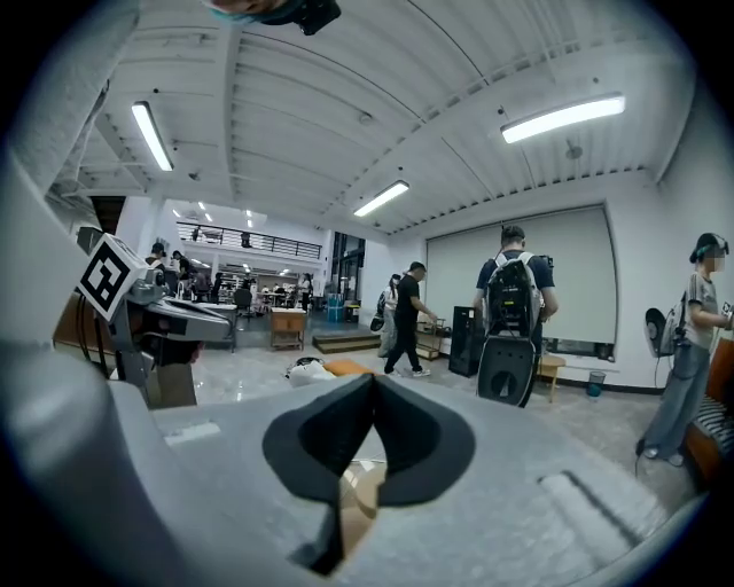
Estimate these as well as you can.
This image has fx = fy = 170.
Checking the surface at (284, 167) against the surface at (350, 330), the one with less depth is the surface at (284, 167).
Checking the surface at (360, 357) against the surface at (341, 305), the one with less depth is the surface at (360, 357).
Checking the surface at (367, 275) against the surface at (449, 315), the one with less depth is the surface at (449, 315).
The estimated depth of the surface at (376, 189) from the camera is 2.8 metres.
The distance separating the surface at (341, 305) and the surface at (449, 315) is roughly 3.5 metres.
